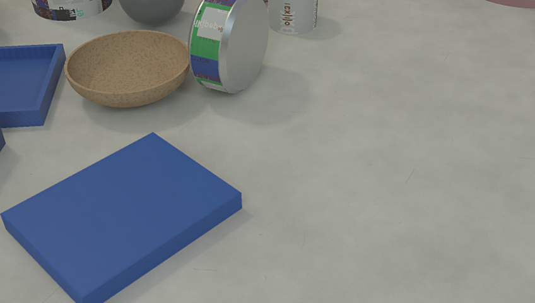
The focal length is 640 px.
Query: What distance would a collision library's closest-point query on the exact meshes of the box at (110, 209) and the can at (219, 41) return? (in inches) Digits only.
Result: 2.6
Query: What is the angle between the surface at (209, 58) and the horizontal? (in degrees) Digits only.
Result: 82
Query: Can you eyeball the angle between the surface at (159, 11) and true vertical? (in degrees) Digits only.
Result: 13
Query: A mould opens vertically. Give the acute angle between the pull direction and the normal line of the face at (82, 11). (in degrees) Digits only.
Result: 87
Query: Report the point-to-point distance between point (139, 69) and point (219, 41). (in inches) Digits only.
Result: 4.2
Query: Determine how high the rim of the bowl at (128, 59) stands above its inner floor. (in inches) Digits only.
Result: 0.9
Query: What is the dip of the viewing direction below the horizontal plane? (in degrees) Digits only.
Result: 38
